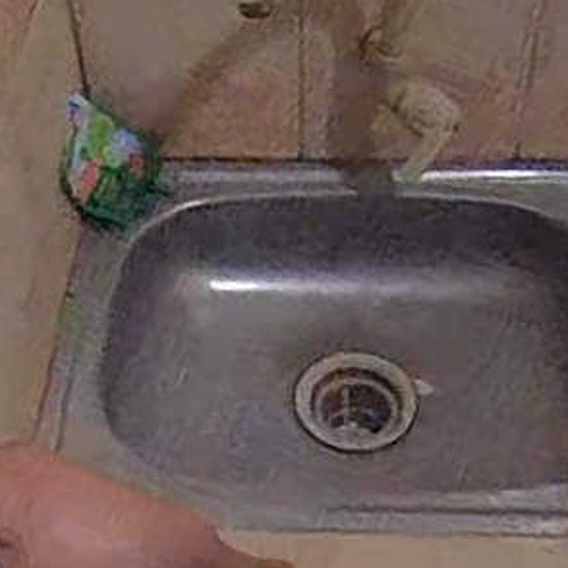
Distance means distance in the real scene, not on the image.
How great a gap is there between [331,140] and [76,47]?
0.25 metres

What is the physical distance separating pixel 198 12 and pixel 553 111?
0.33 m

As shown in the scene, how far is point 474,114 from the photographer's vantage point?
99.6 centimetres

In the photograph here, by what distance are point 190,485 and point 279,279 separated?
28.5 centimetres

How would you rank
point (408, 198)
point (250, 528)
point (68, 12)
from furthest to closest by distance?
point (408, 198), point (68, 12), point (250, 528)

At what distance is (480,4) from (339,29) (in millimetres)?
119

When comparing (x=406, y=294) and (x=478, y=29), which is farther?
(x=406, y=294)

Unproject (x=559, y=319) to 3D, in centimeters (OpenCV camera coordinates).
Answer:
(24.9, 3.1, 102.1)

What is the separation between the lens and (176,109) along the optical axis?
1.00 m

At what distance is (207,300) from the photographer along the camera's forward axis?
1048 millimetres

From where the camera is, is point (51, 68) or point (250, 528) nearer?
point (250, 528)

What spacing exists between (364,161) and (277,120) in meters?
0.09

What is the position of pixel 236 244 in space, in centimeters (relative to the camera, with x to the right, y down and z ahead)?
(-4.5, -3.8, 103.4)

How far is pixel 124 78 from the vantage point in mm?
977

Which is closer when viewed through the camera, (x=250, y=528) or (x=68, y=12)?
(x=250, y=528)

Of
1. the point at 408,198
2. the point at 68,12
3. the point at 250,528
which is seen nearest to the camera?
the point at 250,528

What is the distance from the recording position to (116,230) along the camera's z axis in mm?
1006

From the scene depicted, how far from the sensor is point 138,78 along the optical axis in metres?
0.98

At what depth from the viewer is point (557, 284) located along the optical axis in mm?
1012

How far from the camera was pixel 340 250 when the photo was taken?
1.04 meters

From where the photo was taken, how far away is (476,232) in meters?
1.01

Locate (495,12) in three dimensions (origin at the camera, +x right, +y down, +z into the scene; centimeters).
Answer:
(17.6, -22.7, 91.7)

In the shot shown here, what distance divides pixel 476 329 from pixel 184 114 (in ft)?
1.11
